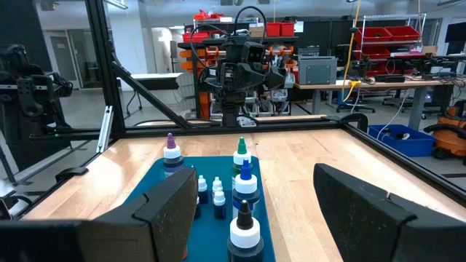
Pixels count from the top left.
Estimate the distance between the fingertips and the bottles near (244, 191). (in m) Leave out the unit.
Answer:
0.177
